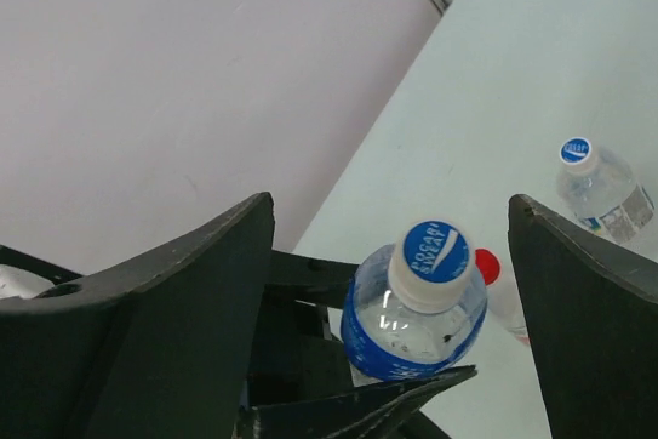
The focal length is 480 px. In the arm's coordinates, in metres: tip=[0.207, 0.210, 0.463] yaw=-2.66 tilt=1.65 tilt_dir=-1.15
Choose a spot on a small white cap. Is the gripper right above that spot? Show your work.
Small white cap: pixel (432, 262)
Going straight down, the gripper lands at: (463, 267)
Error right in the image ≈ -0.011 m
Error up in the image ≈ 0.003 m
Image right, in the arm's axes = (cos(yaw), sin(yaw)) = (cos(-2.66), sin(-2.66)) = (-0.886, -0.463)
Image up, in the arm's axes = (-sin(yaw), cos(yaw)) = (0.463, -0.886)
Move = error right × image right + error up × image up = -0.011 × (-0.886, -0.463) + 0.003 × (0.463, -0.886) = (0.011, 0.002) m
Goal = tip + move = (0.207, 0.210) + (0.011, 0.002) = (0.218, 0.212) m
Distance to move = √(0.011² + 0.002²) = 0.011 m
Lined up (within 0.02 m)? 0.011 < 0.02, so yes
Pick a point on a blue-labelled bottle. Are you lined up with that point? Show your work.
Blue-labelled bottle: pixel (416, 304)
Going straight down, the gripper lands at: (463, 267)
Error right in the image ≈ -0.024 m
Error up in the image ≈ -0.005 m
Image right, in the arm's axes = (cos(yaw), sin(yaw)) = (cos(-2.66), sin(-2.66)) = (-0.886, -0.463)
Image up, in the arm's axes = (-sin(yaw), cos(yaw)) = (0.463, -0.886)
Move = error right × image right + error up × image up = -0.024 × (-0.886, -0.463) + (-0.005) × (0.463, -0.886) = (0.019, 0.016) m
Goal = tip + move = (0.207, 0.210) + (0.019, 0.016) = (0.226, 0.226) m
Distance to move = √(0.019² + 0.016²) = 0.025 m
Lined up (within 0.02 m)? 0.025 ≥ 0.02, so no
